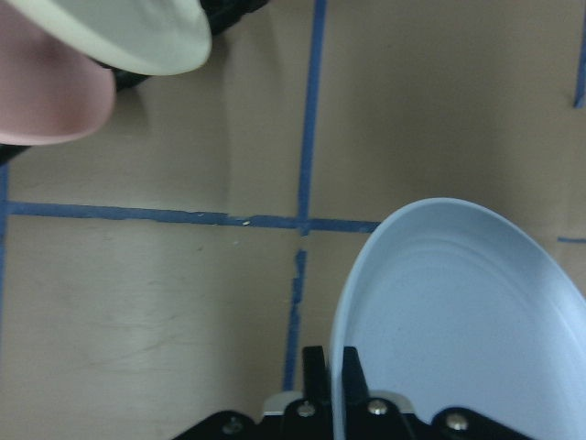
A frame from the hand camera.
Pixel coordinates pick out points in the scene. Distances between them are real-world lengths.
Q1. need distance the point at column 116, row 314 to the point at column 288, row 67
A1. About 24.4 centimetres.

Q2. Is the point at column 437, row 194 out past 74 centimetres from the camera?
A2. No

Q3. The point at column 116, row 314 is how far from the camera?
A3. Approximately 34.2 centimetres.

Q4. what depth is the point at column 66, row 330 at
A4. 33.7 centimetres, roughly.

